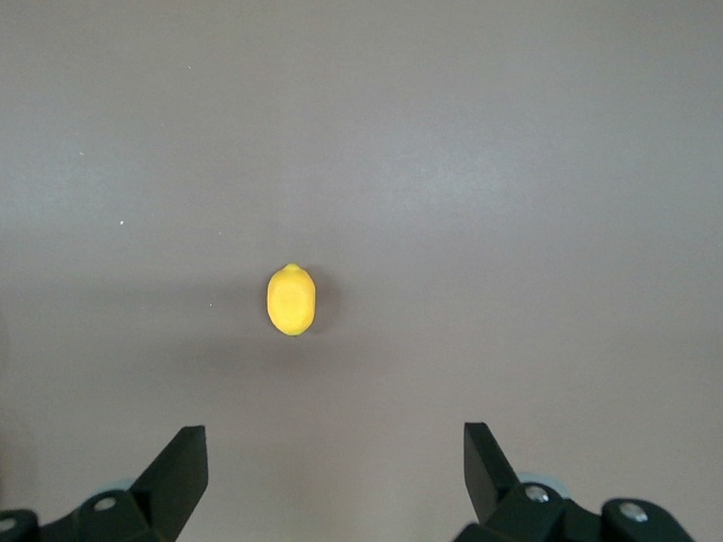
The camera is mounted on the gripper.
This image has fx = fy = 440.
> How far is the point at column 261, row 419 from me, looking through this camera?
0.608 m
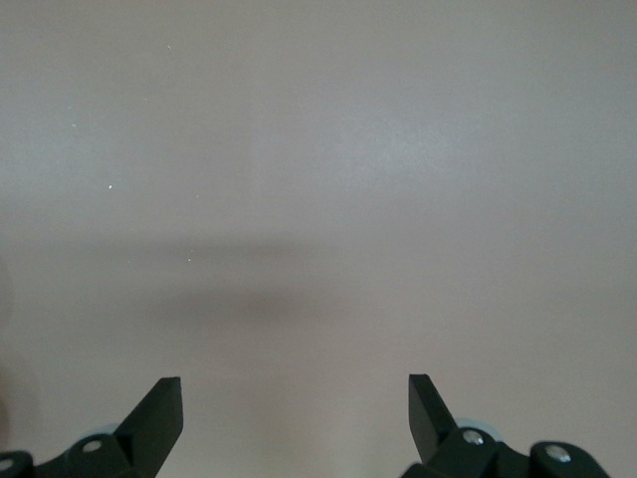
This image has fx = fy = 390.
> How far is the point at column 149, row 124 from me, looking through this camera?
0.559 m
